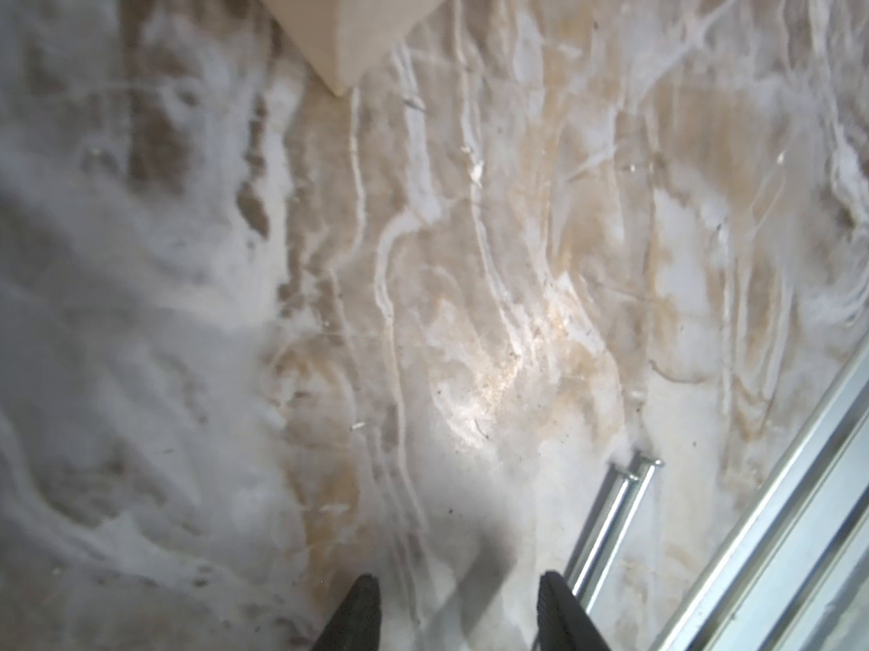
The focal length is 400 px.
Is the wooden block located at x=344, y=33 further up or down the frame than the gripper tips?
In the frame, the wooden block located at x=344, y=33 appears further up.
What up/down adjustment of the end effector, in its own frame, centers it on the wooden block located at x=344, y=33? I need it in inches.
The up/down move of the end effector in its own frame that lines it up with the wooden block located at x=344, y=33 is 4.2 in up.
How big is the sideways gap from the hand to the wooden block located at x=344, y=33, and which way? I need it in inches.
0.8 in left to line up with the wooden block located at x=344, y=33.
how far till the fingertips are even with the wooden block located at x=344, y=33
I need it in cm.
Around 2.4 cm forward.
